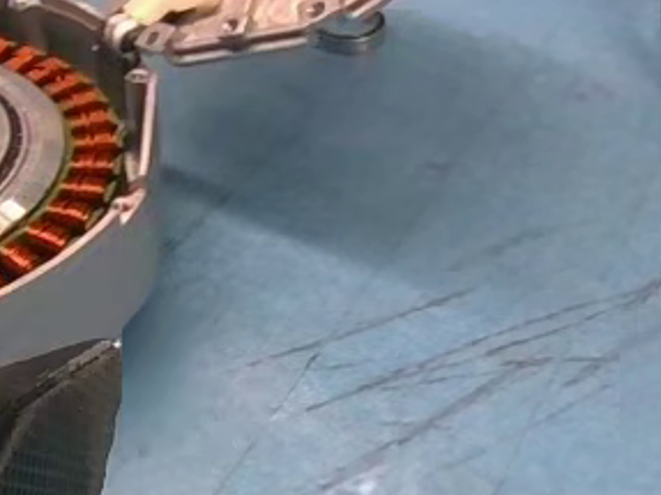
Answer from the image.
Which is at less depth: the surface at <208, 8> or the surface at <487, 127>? surface at <208, 8>
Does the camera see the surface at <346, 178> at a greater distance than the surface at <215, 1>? Yep
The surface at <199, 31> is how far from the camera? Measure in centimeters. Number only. 16.7
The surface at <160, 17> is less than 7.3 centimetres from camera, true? Nope
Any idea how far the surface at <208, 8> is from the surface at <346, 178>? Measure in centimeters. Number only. 5.4
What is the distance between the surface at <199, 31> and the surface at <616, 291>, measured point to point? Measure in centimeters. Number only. 9.8
